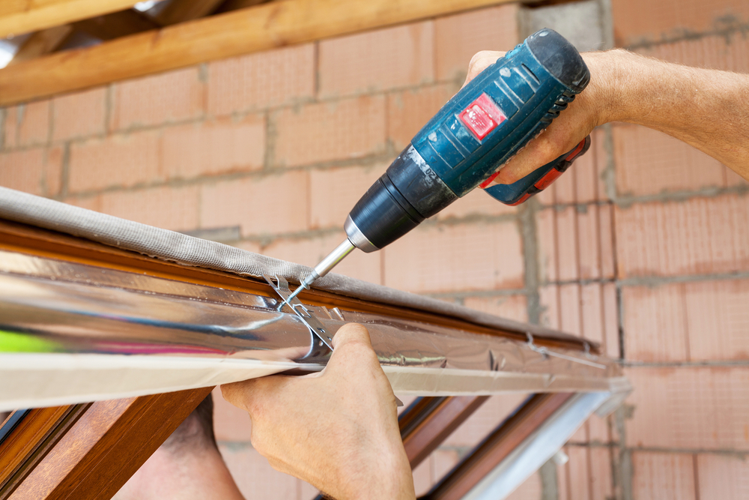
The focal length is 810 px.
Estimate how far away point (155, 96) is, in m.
2.56
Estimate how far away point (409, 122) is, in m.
2.22
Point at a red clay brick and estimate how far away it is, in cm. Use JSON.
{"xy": [456, 258], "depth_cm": 213.4}
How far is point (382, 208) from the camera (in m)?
1.10
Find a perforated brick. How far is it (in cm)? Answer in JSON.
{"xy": [377, 60], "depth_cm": 229.2}
